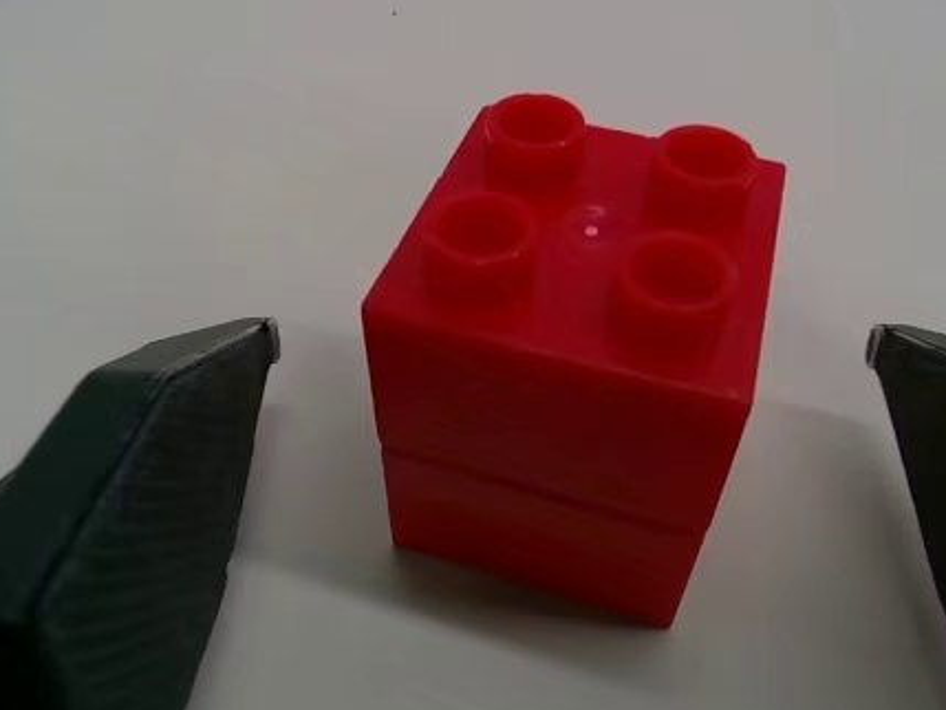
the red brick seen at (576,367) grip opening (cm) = 3.2
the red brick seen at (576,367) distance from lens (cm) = 6.8
